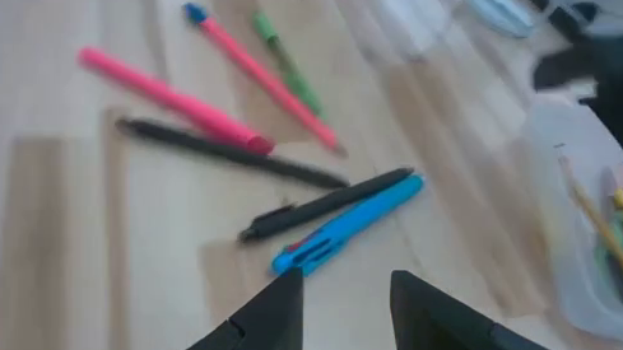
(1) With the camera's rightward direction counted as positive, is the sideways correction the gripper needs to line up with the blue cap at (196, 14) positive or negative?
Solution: Negative.
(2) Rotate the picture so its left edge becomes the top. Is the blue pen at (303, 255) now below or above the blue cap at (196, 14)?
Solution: Below.
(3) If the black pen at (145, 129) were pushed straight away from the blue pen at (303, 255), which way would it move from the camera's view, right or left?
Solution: Left.
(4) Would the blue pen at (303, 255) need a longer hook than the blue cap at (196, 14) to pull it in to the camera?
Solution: No.
